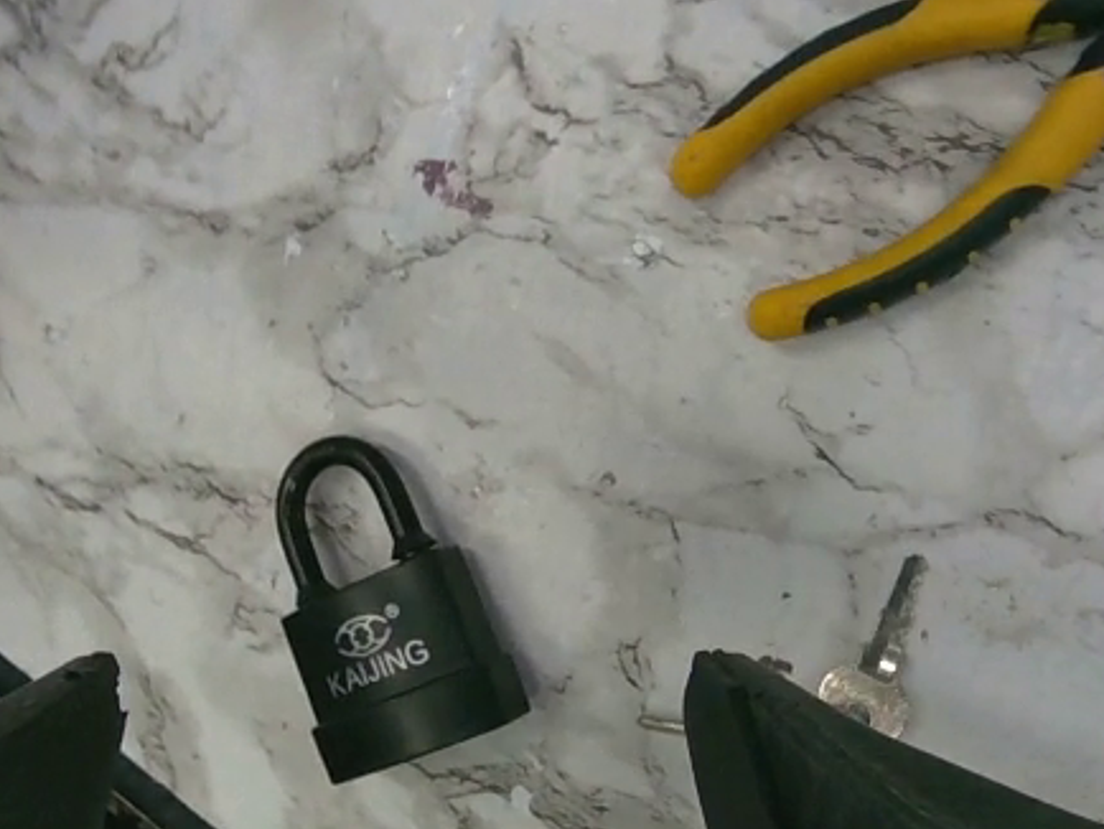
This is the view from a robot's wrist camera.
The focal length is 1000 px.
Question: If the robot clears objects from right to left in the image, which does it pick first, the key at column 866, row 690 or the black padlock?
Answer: The key

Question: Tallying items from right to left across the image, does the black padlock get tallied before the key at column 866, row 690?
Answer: No

